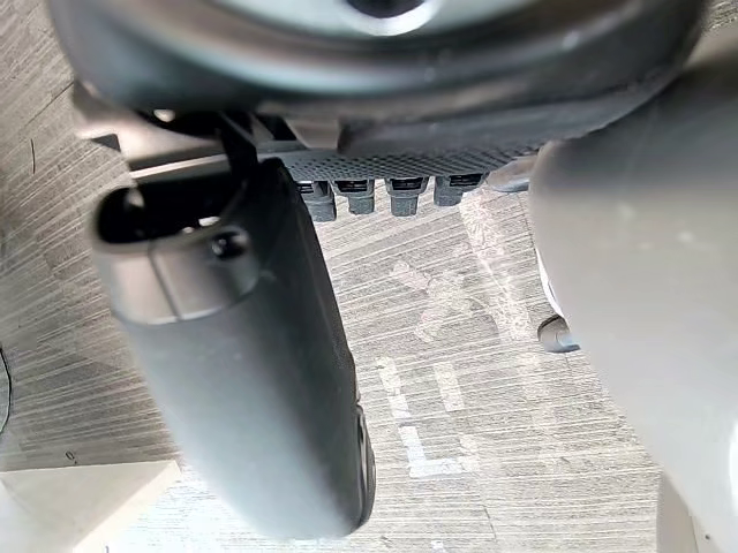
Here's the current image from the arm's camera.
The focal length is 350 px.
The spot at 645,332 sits 9cm from the camera.
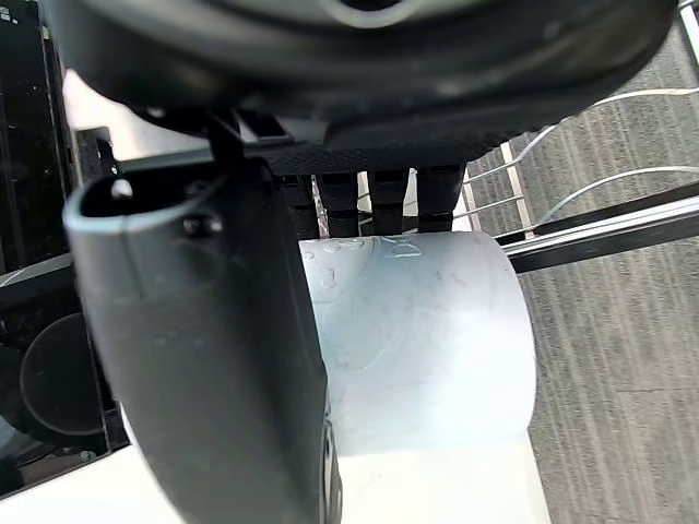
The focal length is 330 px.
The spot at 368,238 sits 10cm from the camera.
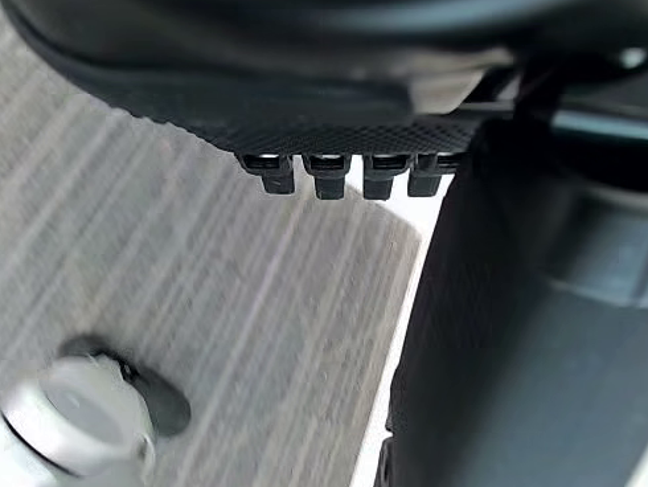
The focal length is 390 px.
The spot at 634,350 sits 5cm from the camera.
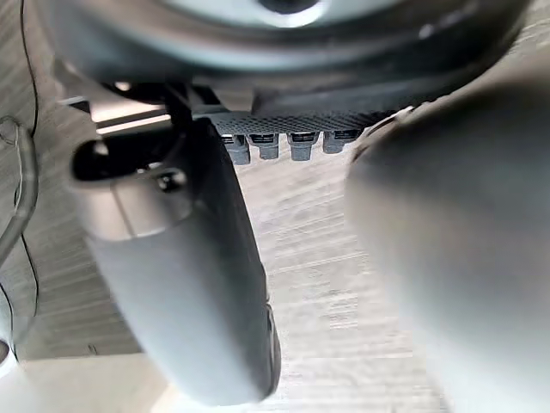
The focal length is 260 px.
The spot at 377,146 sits 15cm from the camera.
